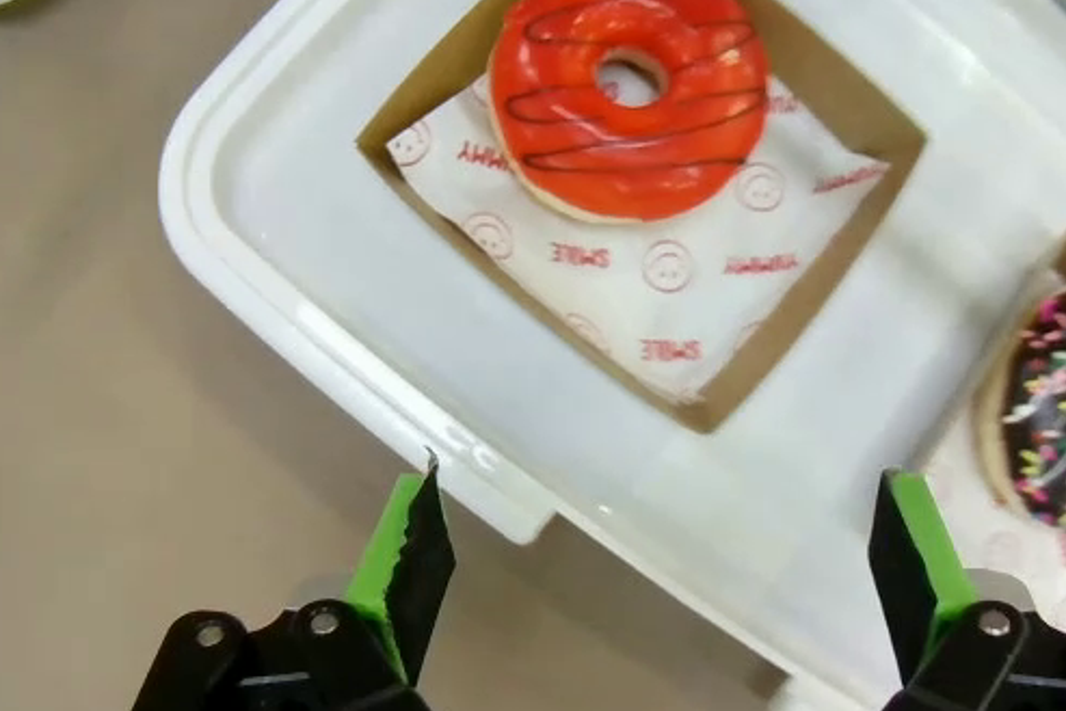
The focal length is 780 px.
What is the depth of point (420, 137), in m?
0.24
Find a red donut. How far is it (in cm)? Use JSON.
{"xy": [606, 161], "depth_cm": 23.6}
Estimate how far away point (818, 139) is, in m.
0.28
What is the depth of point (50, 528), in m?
0.22
